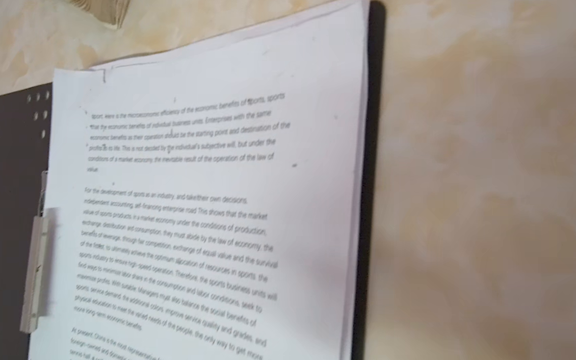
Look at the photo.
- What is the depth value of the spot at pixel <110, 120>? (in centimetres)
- 23 cm
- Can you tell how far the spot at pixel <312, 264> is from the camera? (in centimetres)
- 14 cm
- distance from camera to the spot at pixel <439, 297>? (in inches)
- 5 in
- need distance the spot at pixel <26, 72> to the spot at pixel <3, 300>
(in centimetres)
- 19 cm
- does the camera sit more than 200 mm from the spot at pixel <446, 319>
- Nope
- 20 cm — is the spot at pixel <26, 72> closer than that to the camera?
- Nope
